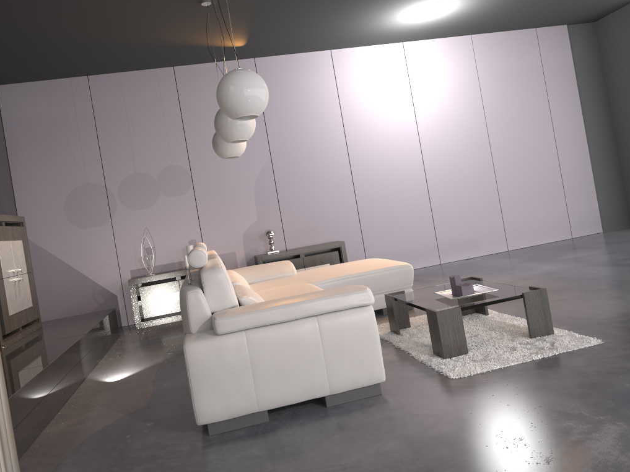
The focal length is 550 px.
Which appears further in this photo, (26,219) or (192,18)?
(26,219)

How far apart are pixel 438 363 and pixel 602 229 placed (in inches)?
233

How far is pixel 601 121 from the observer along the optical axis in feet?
25.6

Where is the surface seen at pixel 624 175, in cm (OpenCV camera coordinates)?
(443, -87, 781)

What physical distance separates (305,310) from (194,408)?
0.67 meters

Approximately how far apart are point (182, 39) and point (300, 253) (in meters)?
2.72

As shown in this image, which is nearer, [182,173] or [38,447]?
[38,447]

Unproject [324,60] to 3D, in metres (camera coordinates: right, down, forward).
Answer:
(0.12, -2.26, 6.97)

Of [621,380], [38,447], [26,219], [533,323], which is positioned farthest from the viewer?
[26,219]

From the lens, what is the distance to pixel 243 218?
6788 mm

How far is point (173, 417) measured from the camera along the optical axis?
2.94 metres

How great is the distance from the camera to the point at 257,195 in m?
6.81

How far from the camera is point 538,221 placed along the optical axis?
7583 mm

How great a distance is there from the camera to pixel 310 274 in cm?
485

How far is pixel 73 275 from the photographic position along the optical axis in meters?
6.40

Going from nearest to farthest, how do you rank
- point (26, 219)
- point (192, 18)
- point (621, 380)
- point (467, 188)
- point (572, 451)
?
1. point (572, 451)
2. point (621, 380)
3. point (192, 18)
4. point (26, 219)
5. point (467, 188)

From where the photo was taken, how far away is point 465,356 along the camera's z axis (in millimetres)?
3125

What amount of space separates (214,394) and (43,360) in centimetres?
159

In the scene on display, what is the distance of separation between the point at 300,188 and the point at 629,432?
5.30 metres

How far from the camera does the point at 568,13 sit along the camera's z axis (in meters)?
7.14

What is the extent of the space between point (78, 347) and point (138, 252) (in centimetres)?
252

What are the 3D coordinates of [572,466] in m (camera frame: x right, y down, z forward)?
(0.82, 0.74, 1.79)

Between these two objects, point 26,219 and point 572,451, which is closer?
point 572,451
